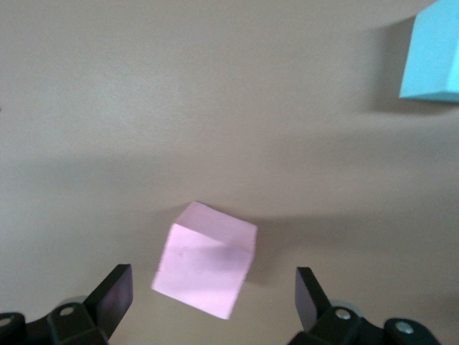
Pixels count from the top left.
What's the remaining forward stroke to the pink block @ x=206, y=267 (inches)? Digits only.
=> 1.6
